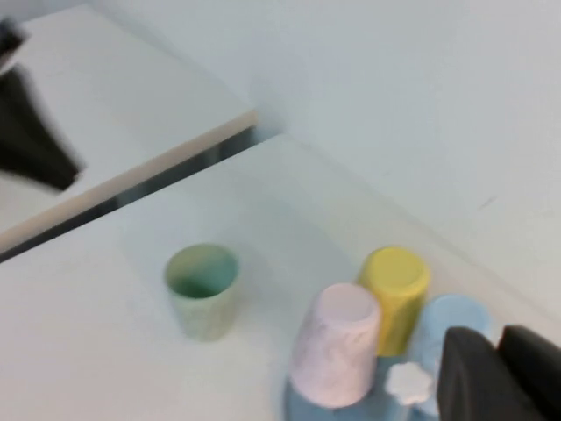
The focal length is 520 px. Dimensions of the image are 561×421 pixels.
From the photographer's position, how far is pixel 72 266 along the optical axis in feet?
2.236

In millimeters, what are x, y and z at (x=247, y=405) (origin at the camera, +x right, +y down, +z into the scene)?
(-29, 186, 543)

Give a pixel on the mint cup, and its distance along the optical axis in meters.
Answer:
[202,290], 0.586 meters

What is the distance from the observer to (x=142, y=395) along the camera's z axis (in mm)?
548

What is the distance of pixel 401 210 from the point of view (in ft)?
2.393

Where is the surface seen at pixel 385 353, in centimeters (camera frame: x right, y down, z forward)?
(10.4, 12.3, 50.3)

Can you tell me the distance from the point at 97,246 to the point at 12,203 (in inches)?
5.79

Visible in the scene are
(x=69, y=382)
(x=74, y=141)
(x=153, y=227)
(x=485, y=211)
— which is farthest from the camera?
(x=74, y=141)

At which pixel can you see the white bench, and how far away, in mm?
(106, 352), 587 mm

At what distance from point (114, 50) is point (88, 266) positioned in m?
0.602

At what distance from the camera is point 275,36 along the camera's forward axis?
31.16 inches

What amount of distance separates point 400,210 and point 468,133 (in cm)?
15.4

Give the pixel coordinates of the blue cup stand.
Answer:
(302,406)

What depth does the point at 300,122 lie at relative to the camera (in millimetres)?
836

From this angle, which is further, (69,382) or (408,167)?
(408,167)

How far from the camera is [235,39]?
86.7 centimetres

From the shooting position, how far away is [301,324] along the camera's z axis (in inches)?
24.57

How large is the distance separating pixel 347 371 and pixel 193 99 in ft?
2.182

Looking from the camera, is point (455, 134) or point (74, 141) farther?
point (74, 141)

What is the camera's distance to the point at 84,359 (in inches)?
22.78
